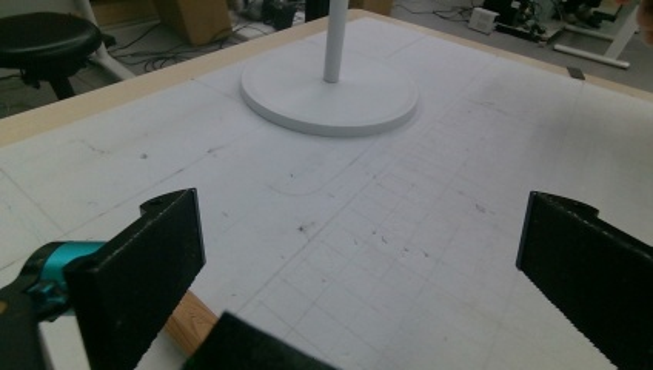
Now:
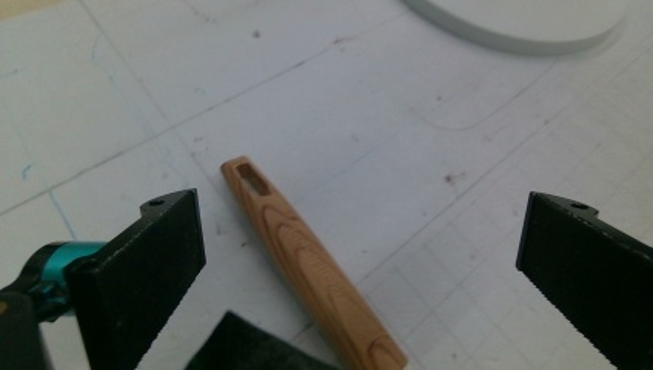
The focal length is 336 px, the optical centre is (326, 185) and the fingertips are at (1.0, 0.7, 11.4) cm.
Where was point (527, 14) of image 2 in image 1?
[351, 111]
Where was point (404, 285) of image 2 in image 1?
[267, 314]
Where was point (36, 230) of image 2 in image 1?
out of view
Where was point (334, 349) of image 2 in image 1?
out of view
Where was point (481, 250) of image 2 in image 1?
[330, 274]
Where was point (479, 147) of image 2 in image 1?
[324, 202]
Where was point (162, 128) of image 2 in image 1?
[55, 236]
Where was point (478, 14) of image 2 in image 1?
[315, 116]
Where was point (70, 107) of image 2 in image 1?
out of view
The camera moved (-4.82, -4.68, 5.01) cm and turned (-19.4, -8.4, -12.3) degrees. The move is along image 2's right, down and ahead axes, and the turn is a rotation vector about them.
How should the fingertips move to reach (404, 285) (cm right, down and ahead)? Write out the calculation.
Same point in image 1: (267, 314)
Lens distortion: small
With the camera's turn undone = (267, 314) rotated by (19.4, 8.4, 12.3) degrees = (307, 185)
Parallax in y = 185 - 285 = -100 px
Pixels from centre = 185 - 185 = 0 px
Depth = (focal length × move down - pixels from centre × move ahead) / parallax = (336 × (-4.68) - 0 × 5.01) / (-100) = (-1572.48 - 0) / (-100) = -1572.48 / (-100) = 15.7 cm
Right of the camera = (x - centre x) × depth / focal length = (404 - 326) × 15.7 / 336 = 3.6 cm
Down from the camera = (y - centre y) × depth / focal length = (285 - 185) × 15.7 / 336 = 4.7 cm
Offset = (right, down, depth) - fingertips = (3.6, 4.7, 15.7) - (1.0, 0.7, 11.4) = (2.6, 4.0, 4.3) cm
Between the fingers? no
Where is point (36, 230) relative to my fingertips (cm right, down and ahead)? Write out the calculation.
Same point in image 1: out of view, so can't triangulate
Depth ≈ 15.1 cm
Right of the camera ≈ -13.2 cm
Down from the camera ≈ 2.1 cm
Offset = (right, down, depth) - fingertips = (-13.2, 2.1, 15.1) - (1.0, 0.7, 11.4) = (-14.2, 1.4, 3.7) cm
Between the fingers? no
